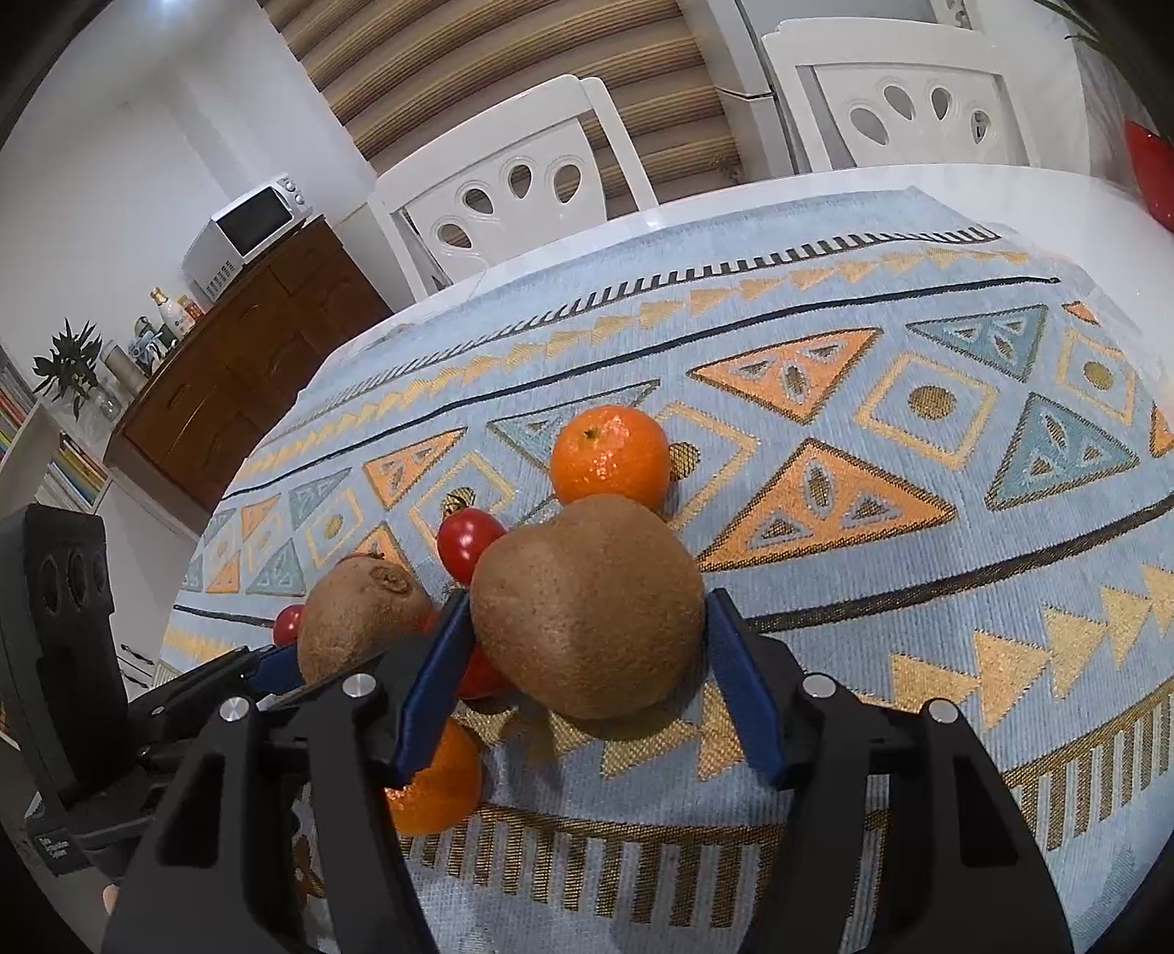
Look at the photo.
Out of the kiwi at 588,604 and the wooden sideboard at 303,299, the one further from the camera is the wooden sideboard.
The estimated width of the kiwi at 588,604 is 56 mm.
